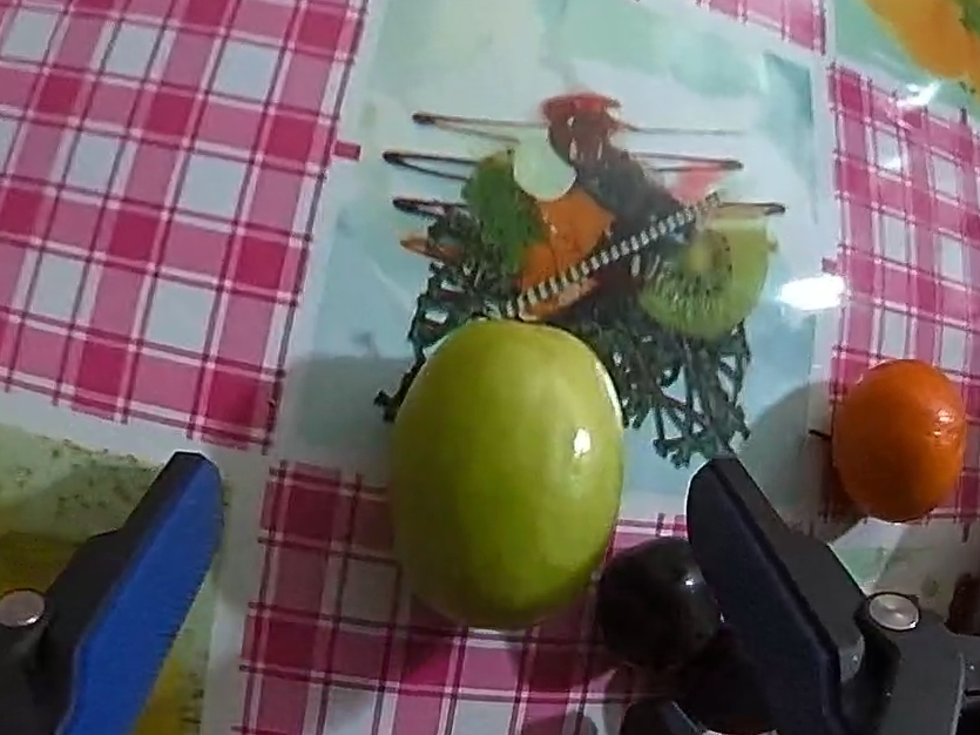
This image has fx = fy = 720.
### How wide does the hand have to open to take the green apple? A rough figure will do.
~36 millimetres

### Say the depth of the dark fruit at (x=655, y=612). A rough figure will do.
~116 millimetres

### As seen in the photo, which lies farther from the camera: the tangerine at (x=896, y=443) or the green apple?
The tangerine

